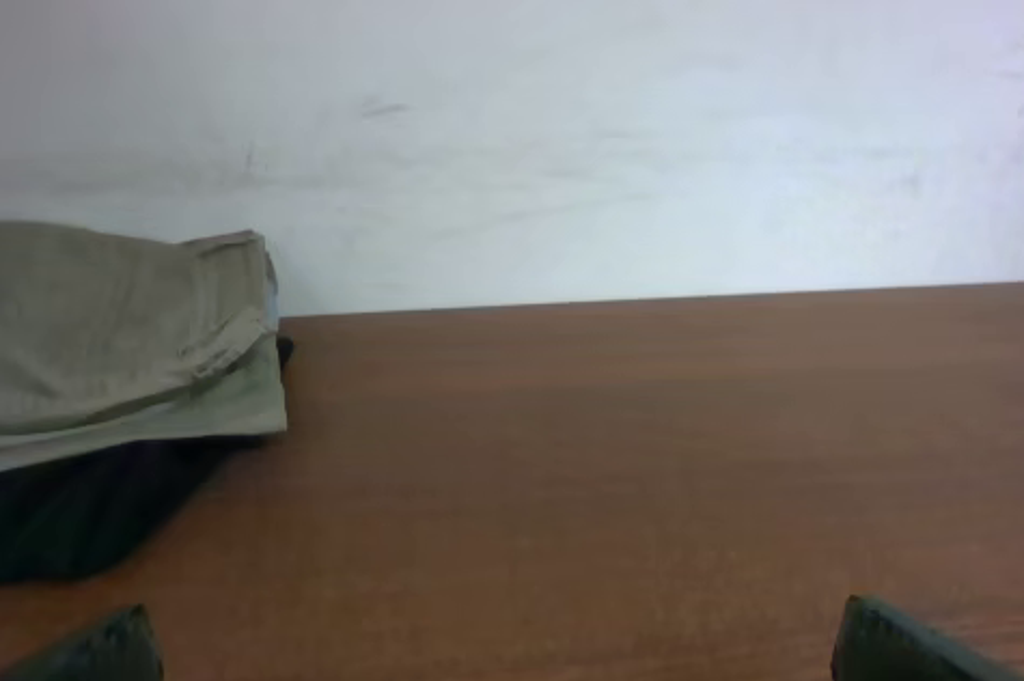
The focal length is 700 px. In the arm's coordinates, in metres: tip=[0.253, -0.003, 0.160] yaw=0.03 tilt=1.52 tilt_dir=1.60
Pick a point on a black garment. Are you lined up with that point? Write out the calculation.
Black garment: pixel (48, 520)
Going straight down, the gripper lands: below the image
Offset right in the image ~ -0.233 m
Offset up in the image ~ 0.207 m
Image right, in the arm's axes = (cos(yaw), sin(yaw)) = (cos(0.03), sin(0.03)) = (1.000, 0.030)
Image up, in the arm's axes = (-sin(yaw), cos(yaw)) = (-0.030, 1.000)
Move = offset right * image right + offset up * image up = -0.233 * (1.000, 0.030) + 0.207 * (-0.030, 1.000) = (-0.239, 0.200) m
Target = tip + move = (0.253, -0.003) + (-0.239, 0.200) = (0.014, 0.197) m
Length of the move = sqrt((-0.239)**2 + 0.200**2) = 0.312 m
Lined up (within 0.02 m)? 0.312 >= 0.02, so no
